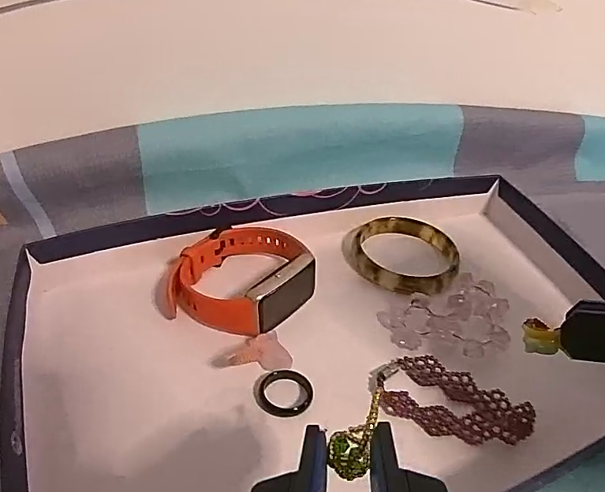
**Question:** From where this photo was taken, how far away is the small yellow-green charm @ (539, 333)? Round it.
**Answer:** Around 17 centimeters.

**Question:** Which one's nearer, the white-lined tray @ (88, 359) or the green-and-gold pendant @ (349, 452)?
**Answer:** The green-and-gold pendant.

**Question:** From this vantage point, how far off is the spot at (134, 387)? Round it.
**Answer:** Around 19 centimeters.

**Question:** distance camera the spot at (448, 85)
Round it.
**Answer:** Around 38 centimeters.

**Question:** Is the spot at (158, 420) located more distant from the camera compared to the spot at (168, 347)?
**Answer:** No.

